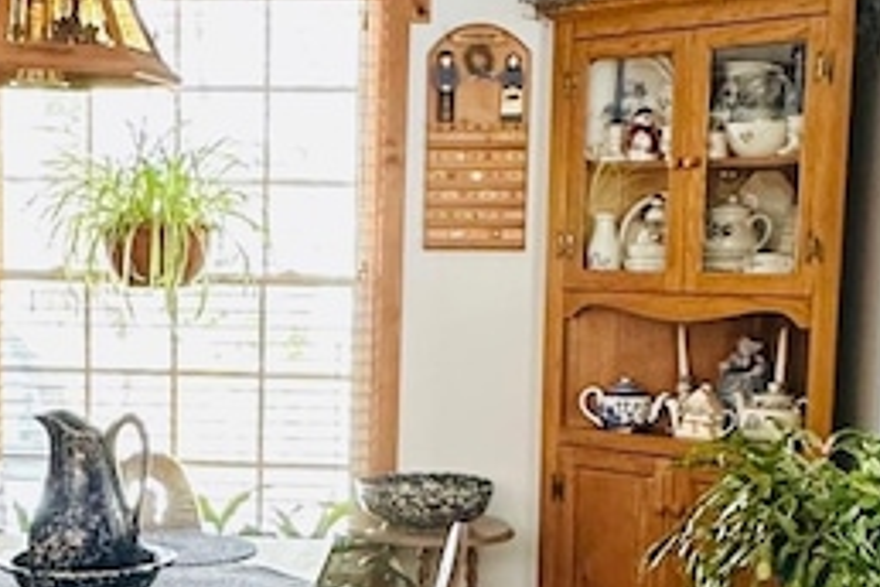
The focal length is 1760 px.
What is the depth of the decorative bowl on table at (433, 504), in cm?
485.2
